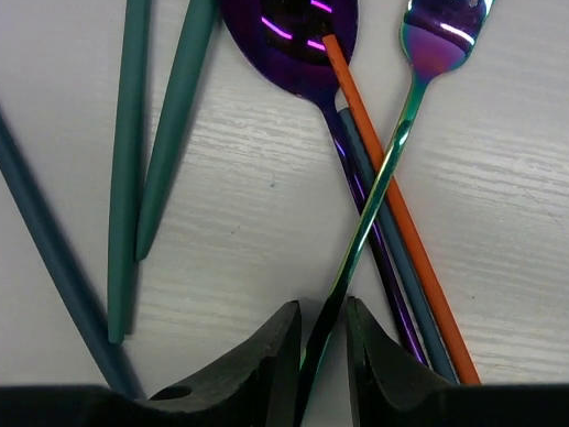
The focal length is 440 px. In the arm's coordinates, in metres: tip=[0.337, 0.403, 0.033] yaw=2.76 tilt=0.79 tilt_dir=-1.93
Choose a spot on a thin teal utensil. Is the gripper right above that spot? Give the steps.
Thin teal utensil: pixel (128, 157)
Where the gripper would land: (323, 310)
Offset right in the image ≈ -0.060 m
Offset up in the image ≈ 0.051 m
Image right, in the arm's axes = (cos(yaw), sin(yaw)) = (cos(2.76), sin(2.76)) = (-0.928, 0.372)
Image up, in the arm's axes = (-sin(yaw), cos(yaw)) = (-0.372, -0.928)
Move = offset right * image right + offset up * image up = -0.060 * (-0.928, 0.372) + 0.051 * (-0.372, -0.928) = (0.037, -0.070) m
New position = tip + move = (0.337, 0.403) + (0.037, -0.070) = (0.374, 0.333) m
Distance to move = sqrt(0.037^2 + (-0.070)^2) = 0.079 m
Lined up (within 0.02 m)? 0.079 >= 0.02, so no
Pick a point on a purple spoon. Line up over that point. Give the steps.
Purple spoon: pixel (276, 24)
Where the gripper would land: (323, 310)
Offset right in the image ≈ -0.012 m
Offset up in the image ≈ 0.089 m
Image right, in the arm's axes = (cos(yaw), sin(yaw)) = (cos(2.76), sin(2.76)) = (-0.928, 0.372)
Image up, in the arm's axes = (-sin(yaw), cos(yaw)) = (-0.372, -0.928)
Move = offset right * image right + offset up * image up = -0.012 * (-0.928, 0.372) + 0.089 * (-0.372, -0.928) = (-0.022, -0.087) m
New position = tip + move = (0.337, 0.403) + (-0.022, -0.087) = (0.315, 0.316) m
Distance to move = sqrt((-0.022)^2 + (-0.087)^2) = 0.090 m
Lined up before moving (within 0.02 m)? 0.090 >= 0.02, so no
